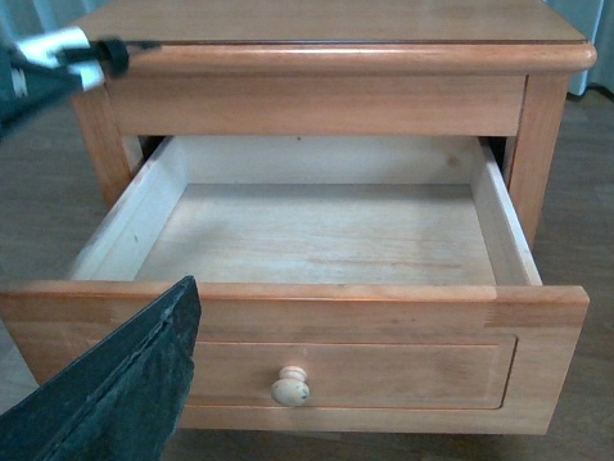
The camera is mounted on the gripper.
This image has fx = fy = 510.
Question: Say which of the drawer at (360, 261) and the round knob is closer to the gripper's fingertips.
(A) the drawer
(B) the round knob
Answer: B

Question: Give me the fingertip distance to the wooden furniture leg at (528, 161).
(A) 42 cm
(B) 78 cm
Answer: A

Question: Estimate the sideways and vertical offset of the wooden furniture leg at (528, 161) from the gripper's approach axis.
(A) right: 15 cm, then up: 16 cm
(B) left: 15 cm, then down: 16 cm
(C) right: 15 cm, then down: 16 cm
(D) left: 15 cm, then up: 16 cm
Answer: C

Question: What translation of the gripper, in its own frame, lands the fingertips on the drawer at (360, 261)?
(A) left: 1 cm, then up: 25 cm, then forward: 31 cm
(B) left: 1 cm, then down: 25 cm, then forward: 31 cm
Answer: B

